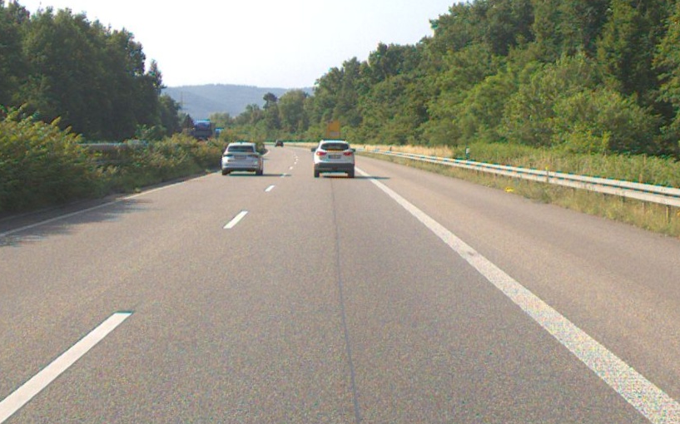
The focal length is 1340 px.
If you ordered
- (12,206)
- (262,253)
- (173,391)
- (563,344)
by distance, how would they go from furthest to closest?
(12,206) → (262,253) → (563,344) → (173,391)

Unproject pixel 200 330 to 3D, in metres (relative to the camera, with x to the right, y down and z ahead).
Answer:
(-1.15, 0.93, 11.20)

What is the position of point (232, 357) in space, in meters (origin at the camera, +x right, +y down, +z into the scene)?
(-0.77, 1.00, 9.78)

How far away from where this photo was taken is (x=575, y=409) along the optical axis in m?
7.88

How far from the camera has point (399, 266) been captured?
664 inches

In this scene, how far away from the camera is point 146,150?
5226cm

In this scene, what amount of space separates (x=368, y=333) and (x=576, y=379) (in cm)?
238

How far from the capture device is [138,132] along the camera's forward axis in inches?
2082

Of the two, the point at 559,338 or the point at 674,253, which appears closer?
the point at 559,338

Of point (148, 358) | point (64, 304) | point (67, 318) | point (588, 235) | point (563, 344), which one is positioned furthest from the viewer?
point (588, 235)

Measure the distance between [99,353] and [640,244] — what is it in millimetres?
12503

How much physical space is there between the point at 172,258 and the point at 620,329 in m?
7.88

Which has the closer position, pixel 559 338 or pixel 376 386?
pixel 376 386

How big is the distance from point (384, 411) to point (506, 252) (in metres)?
11.7

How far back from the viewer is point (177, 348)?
10.1 metres

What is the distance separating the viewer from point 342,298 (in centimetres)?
1345

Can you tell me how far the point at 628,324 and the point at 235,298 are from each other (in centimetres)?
398

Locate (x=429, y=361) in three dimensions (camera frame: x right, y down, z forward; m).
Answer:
(0.63, 1.00, 9.54)

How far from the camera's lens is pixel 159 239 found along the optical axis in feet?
69.4

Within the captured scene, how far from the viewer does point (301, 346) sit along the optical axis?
403 inches

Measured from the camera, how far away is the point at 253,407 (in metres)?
7.85

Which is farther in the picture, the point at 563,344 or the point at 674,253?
the point at 674,253

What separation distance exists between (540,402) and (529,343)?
7.65 feet
